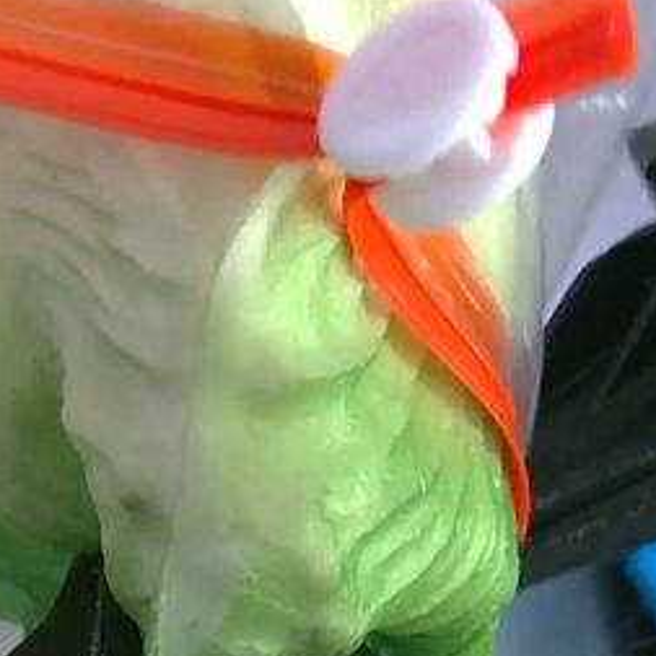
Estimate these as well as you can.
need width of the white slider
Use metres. 0.015
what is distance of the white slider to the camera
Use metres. 0.078
